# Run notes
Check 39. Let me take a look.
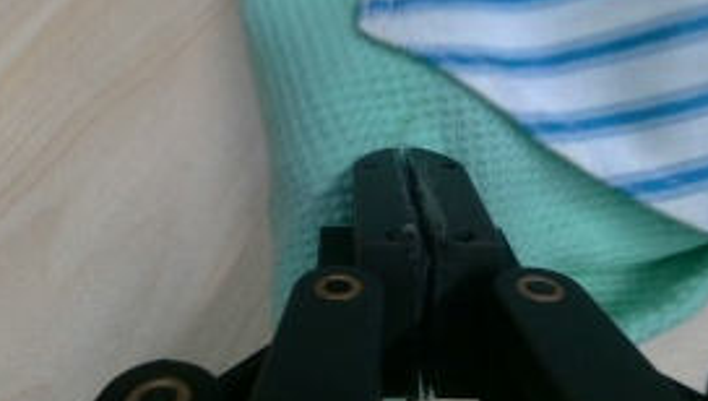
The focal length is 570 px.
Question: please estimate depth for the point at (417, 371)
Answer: roughly 7.9 cm

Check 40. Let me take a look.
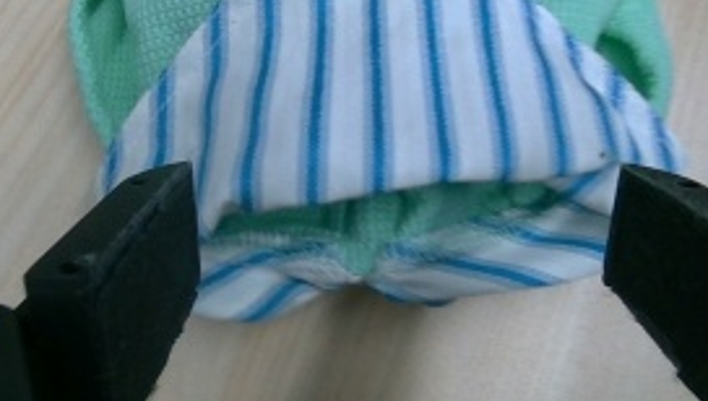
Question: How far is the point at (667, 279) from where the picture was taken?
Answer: roughly 8.3 cm

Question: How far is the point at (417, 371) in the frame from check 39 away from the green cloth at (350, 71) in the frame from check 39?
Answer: roughly 5.1 cm

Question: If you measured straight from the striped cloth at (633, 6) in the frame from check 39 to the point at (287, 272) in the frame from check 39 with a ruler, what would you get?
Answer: roughly 8.5 cm

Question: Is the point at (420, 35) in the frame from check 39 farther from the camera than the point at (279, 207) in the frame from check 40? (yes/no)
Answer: no

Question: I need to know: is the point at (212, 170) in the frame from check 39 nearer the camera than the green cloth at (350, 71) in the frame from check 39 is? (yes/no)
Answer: no

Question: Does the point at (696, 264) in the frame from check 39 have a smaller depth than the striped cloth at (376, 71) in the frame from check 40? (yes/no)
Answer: yes

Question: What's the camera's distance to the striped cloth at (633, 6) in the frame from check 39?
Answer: roughly 10.8 cm

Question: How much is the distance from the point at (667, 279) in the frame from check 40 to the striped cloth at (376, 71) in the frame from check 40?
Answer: roughly 7.2 cm

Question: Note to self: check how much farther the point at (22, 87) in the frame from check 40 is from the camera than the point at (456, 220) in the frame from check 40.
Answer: roughly 2.4 cm

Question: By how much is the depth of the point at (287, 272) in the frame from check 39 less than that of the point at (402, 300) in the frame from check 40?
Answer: 5.1 cm

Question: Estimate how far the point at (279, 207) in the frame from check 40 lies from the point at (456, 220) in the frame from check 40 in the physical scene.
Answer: roughly 4.6 cm

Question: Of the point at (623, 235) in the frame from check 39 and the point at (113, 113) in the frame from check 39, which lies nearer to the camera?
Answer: the point at (623, 235) in the frame from check 39

